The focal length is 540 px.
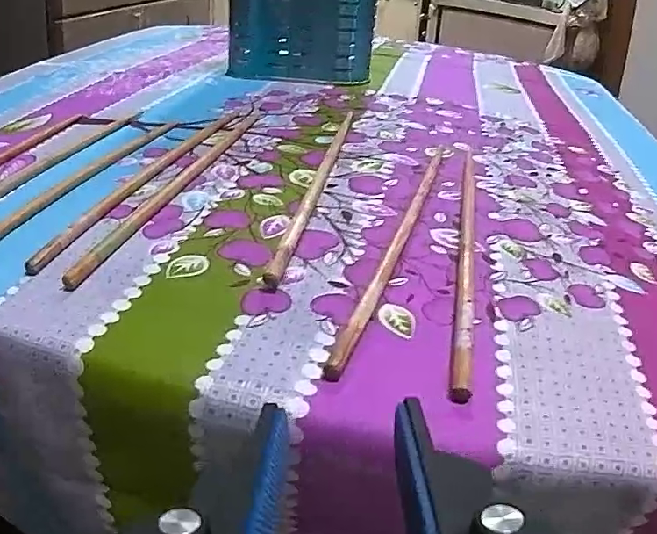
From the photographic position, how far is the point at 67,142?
35.5 cm

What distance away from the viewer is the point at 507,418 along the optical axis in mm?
162

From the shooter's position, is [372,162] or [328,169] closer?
[328,169]

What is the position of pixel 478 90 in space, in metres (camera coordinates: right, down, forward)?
(0.163, -0.195, 0.554)

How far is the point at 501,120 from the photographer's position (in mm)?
454

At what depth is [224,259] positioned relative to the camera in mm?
233

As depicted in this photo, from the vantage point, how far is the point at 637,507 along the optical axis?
5.62 inches

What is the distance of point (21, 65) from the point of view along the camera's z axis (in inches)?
38.88

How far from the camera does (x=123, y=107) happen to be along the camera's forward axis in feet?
1.402

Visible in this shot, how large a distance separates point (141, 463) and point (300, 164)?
0.206 metres

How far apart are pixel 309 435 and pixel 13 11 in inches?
46.88

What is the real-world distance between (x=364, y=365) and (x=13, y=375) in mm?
137

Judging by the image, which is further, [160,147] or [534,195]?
[160,147]

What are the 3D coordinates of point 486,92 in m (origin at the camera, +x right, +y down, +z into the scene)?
(0.170, -0.191, 0.548)

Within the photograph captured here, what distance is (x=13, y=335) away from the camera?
181 millimetres

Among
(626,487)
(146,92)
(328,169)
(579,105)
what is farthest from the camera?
(579,105)

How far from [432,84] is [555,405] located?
45.2 cm

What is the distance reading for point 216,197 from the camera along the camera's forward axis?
0.284m

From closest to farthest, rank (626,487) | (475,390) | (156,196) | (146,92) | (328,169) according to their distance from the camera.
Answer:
(626,487), (475,390), (156,196), (328,169), (146,92)

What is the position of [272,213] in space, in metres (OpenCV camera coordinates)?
(-0.028, -0.027, 0.271)

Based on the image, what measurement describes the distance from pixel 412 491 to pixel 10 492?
24.4cm

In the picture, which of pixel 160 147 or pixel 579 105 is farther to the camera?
pixel 579 105

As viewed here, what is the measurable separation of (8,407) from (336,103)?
1.170 ft
